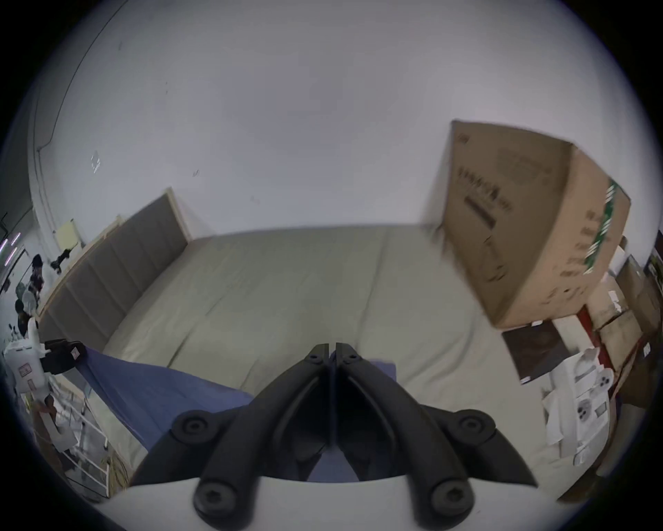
Ranking the spot at (x=174, y=347) and the spot at (x=284, y=249) by depth, the farther comes out as the spot at (x=284, y=249).
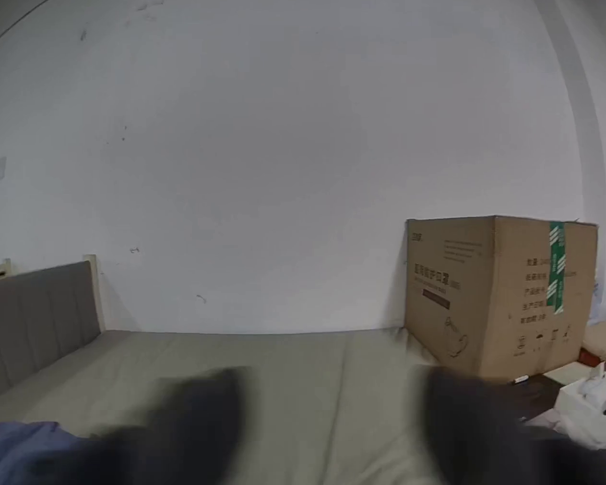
Ranking the spot at (x=455, y=72) and the spot at (x=508, y=271) by depth, the farther comes out as the spot at (x=455, y=72).
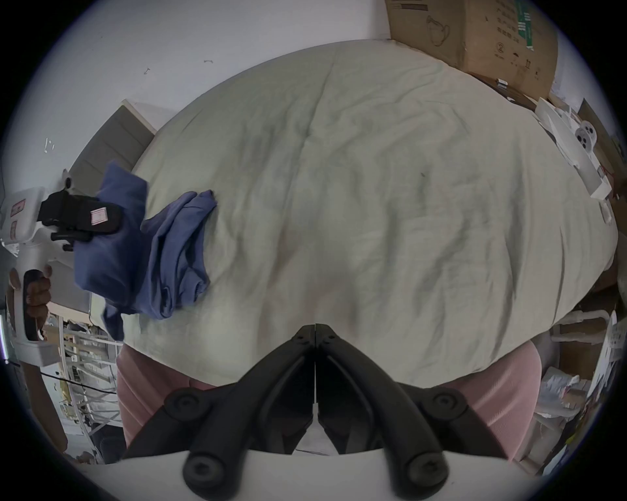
Ranking the spot at (x=441, y=304) and the spot at (x=302, y=180) by depth, the farther comes out as the spot at (x=302, y=180).
